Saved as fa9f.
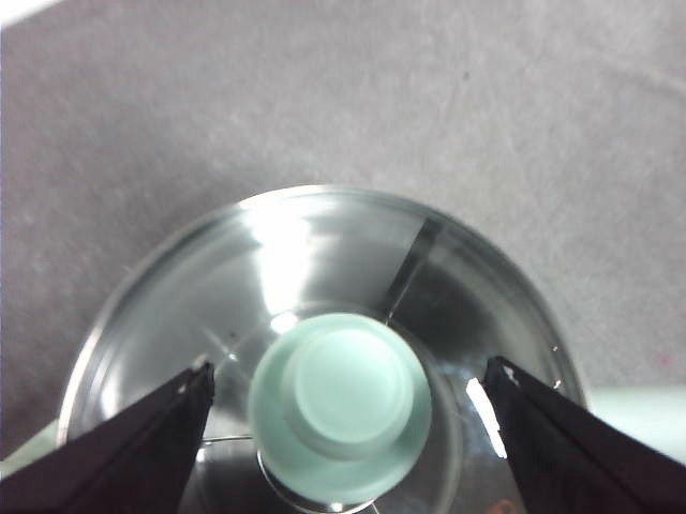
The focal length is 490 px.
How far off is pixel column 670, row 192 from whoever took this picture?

approx. 0.373 m

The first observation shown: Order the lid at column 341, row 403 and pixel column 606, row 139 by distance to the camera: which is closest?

the lid at column 341, row 403

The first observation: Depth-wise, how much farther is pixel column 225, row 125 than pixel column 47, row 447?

approx. 0.157 m

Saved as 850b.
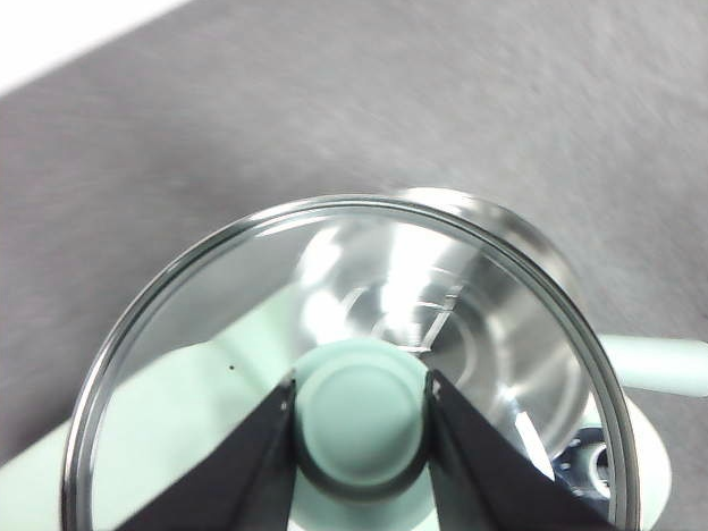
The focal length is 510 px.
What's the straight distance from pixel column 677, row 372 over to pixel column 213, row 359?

approx. 0.255 m

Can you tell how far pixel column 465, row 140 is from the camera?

approx. 0.471 m

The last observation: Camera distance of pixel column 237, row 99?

approx. 0.470 m

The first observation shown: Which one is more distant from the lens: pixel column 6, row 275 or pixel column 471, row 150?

pixel column 471, row 150

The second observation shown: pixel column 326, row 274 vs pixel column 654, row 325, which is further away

pixel column 654, row 325

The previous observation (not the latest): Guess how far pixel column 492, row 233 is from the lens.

approx. 0.345 m

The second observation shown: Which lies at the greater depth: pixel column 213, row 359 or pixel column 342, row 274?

pixel column 213, row 359

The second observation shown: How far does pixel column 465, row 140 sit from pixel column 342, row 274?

approx. 0.323 m

